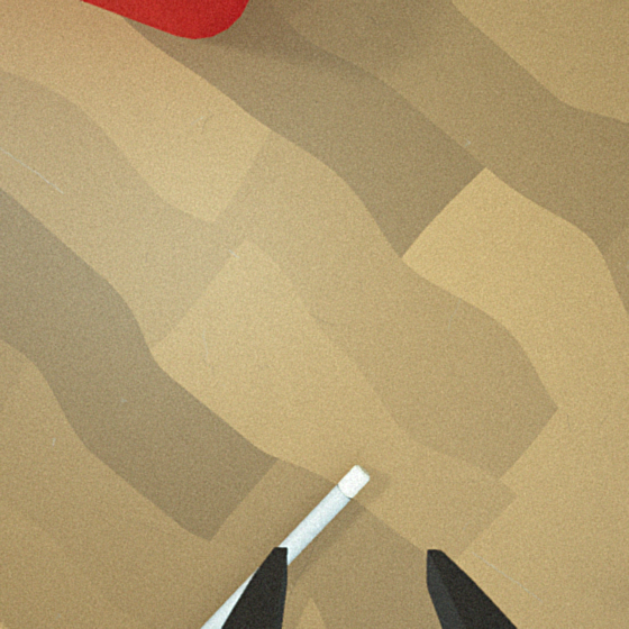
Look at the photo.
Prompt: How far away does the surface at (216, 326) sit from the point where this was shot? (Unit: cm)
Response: Estimated at 21 centimeters.

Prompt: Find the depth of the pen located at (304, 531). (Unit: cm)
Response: Somewhere near 21 centimeters.

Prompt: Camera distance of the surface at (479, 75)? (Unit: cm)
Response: Its depth is about 20 centimeters.

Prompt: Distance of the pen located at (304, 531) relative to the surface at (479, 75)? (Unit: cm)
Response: approx 20 centimeters

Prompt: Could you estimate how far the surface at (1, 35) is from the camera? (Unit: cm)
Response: Estimated at 20 centimeters.

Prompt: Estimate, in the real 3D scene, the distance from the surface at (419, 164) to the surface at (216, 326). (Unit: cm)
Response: Roughly 11 centimeters in a straight line.

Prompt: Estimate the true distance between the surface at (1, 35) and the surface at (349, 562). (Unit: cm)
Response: Around 26 centimeters, point to point.

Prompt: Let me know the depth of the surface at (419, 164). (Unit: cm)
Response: Somewhere near 21 centimeters.

